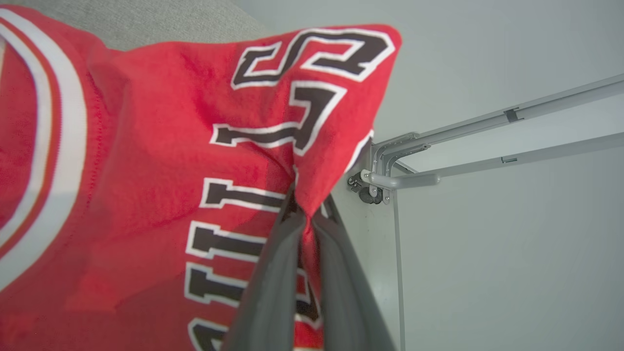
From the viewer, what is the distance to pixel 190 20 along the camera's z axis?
20.7 cm

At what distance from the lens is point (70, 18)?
5.64 inches

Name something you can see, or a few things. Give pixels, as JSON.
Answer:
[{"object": "bracket", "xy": [385, 166]}]

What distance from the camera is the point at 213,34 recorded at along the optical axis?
0.221 m

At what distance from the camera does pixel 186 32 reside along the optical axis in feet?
0.660
